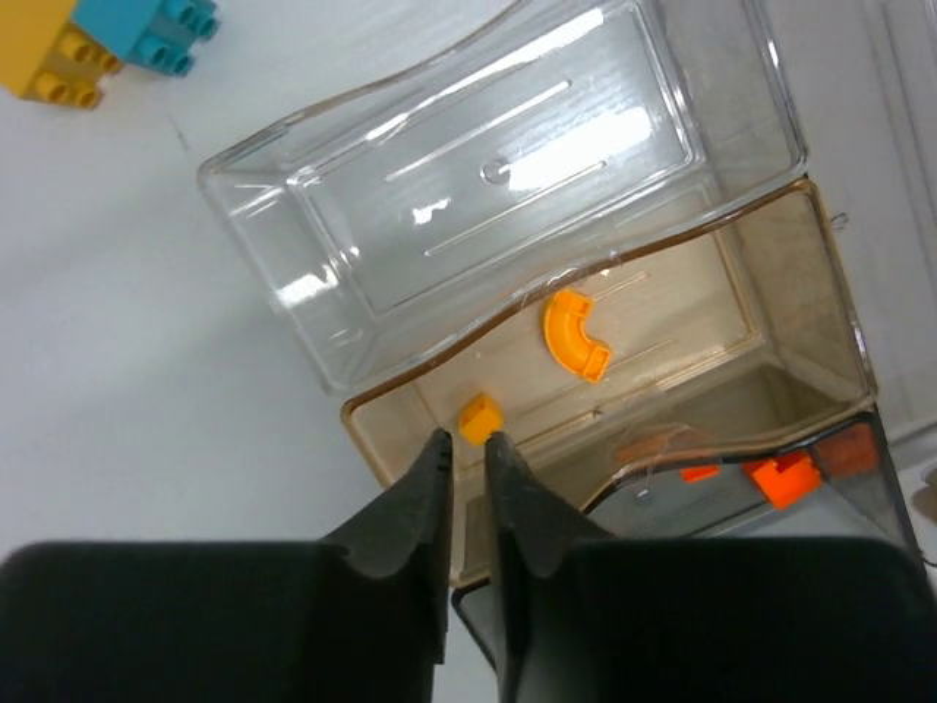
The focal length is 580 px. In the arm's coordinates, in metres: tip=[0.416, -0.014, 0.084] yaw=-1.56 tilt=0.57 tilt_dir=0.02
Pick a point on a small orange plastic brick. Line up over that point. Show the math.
Small orange plastic brick: pixel (479, 418)
Going straight down, the gripper lands at: (471, 348)
Offset right in the picture ≈ 0.004 m
Offset up in the picture ≈ -0.026 m
Picture right, in the arm's axes = (cos(yaw), sin(yaw)) = (cos(-1.56), sin(-1.56)) = (0.011, -1.000)
Picture up, in the arm's axes = (-sin(yaw), cos(yaw)) = (1.000, 0.011)
Move = offset right × picture right + offset up × picture up = 0.004 × (0.011, -1.000) + (-0.026) × (1.000, 0.011) = (-0.026, -0.004) m
New position = tip + move = (0.416, -0.014) + (-0.026, -0.004) = (0.390, -0.018) m
Length of the move = √((-0.026)² + (-0.004)²) = 0.026 m
Lined up before the move (within 0.02 m)? 0.026 ≥ 0.02, so no
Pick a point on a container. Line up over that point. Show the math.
Container: pixel (583, 132)
Going straight down, the gripper lands at: (471, 348)
Offset right in the picture ≈ 0.044 m
Offset up in the picture ≈ 0.086 m
Picture right, in the arm's axes = (cos(yaw), sin(yaw)) = (cos(-1.56), sin(-1.56)) = (0.011, -1.000)
Picture up, in the arm's axes = (-sin(yaw), cos(yaw)) = (1.000, 0.011)
Move = offset right × picture right + offset up × picture up = 0.044 × (0.011, -1.000) + 0.086 × (1.000, 0.011) = (0.086, -0.043) m
New position = tip + move = (0.416, -0.014) + (0.086, -0.043) = (0.502, -0.057) m
Length of the move = √(0.086² + (-0.043)²) = 0.096 m
Lined up before the move (within 0.02 m)? 0.096 ≥ 0.02, so no
